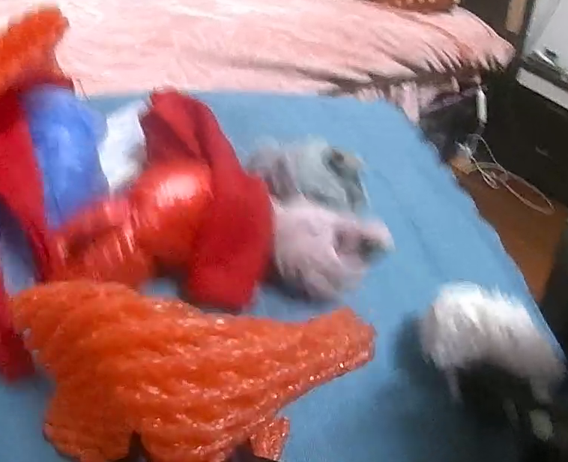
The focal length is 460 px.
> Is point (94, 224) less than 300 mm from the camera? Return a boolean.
True
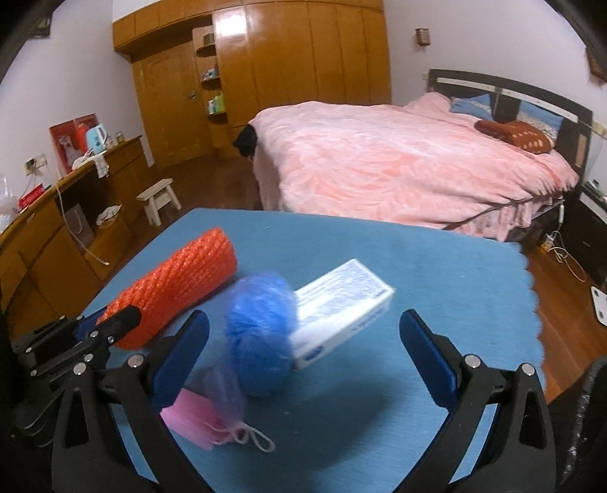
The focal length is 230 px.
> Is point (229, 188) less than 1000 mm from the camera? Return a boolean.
False
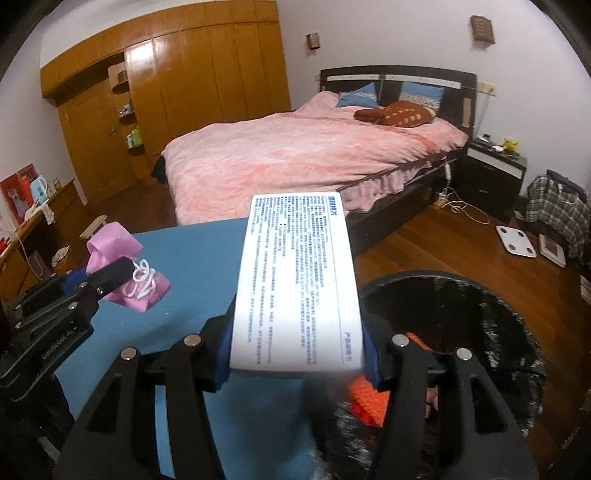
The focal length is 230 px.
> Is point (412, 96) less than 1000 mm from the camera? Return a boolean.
False
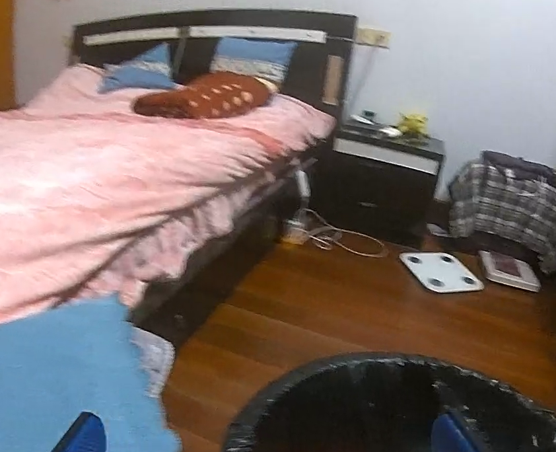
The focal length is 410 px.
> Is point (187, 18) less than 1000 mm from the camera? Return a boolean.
False
